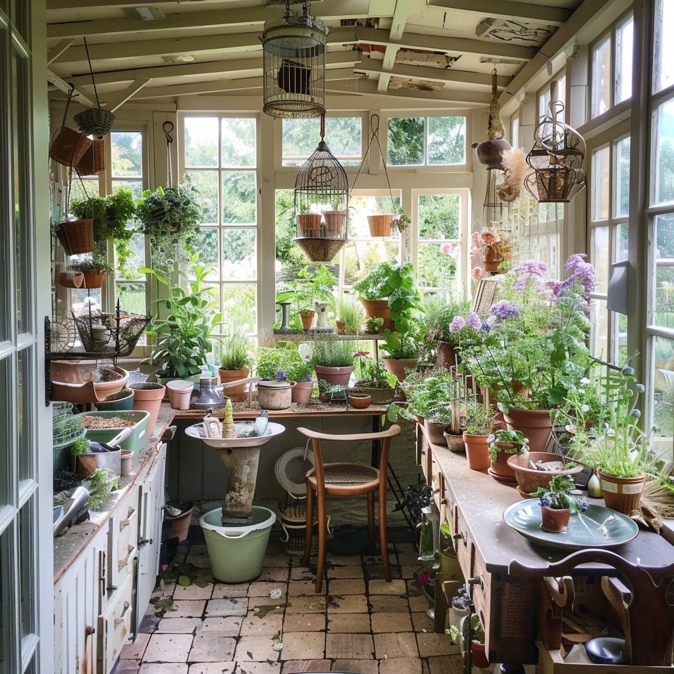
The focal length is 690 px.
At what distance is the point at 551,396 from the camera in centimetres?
268

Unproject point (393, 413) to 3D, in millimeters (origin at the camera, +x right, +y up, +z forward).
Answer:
(329, -443, 3998)

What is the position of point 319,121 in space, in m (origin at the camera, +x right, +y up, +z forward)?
(-0.14, 1.68, 5.39)

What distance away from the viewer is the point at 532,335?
306 cm

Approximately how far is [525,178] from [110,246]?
3183mm

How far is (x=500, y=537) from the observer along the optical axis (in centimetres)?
215

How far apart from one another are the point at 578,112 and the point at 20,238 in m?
2.92

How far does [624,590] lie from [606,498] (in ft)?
1.32

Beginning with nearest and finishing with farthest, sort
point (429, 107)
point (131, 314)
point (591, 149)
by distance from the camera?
point (131, 314), point (591, 149), point (429, 107)

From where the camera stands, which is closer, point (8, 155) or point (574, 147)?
point (8, 155)

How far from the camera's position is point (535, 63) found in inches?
162

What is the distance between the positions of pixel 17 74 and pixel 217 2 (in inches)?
97.6

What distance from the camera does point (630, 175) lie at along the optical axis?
2.71m

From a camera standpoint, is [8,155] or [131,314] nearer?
[8,155]

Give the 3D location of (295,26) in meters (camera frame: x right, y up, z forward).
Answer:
(-0.18, 1.38, 3.07)

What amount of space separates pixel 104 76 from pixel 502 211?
2938 mm

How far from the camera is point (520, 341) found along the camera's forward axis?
288 cm

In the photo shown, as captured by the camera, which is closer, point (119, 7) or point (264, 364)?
point (119, 7)

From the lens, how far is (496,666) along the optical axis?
94.1 inches

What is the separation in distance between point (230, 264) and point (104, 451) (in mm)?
2670

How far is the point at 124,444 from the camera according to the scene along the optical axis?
126 inches

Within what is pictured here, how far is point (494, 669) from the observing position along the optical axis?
242 centimetres

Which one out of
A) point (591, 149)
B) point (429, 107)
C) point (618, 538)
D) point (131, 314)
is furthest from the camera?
point (429, 107)
